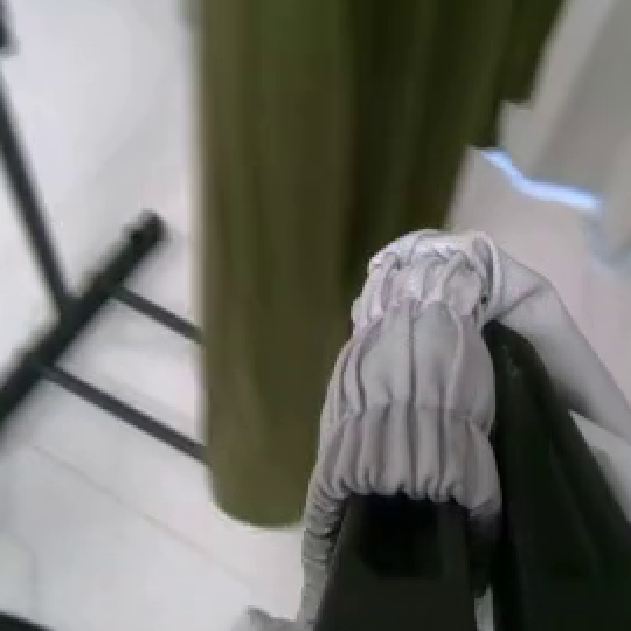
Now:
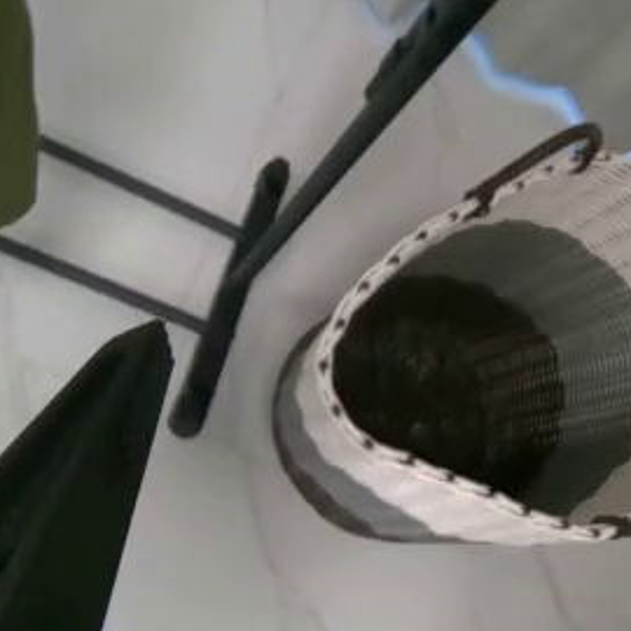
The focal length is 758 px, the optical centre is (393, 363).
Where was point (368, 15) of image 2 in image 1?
out of view
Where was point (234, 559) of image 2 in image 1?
out of view
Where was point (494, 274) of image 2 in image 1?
out of view
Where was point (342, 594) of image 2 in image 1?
out of view
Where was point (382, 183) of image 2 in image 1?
out of view
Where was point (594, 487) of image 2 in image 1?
out of view
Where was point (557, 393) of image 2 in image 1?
out of view
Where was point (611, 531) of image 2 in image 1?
out of view
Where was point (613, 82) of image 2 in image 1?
out of view
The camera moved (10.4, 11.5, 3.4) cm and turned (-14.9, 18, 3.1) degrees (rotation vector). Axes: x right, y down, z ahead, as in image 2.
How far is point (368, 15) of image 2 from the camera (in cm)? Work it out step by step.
Match in image 1: out of view, so can't triangulate
Estimated depth ≈ 120.4 cm
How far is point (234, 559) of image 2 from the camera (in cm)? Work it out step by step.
Match in image 1: out of view, so can't triangulate
Estimated depth ≈ 90.6 cm
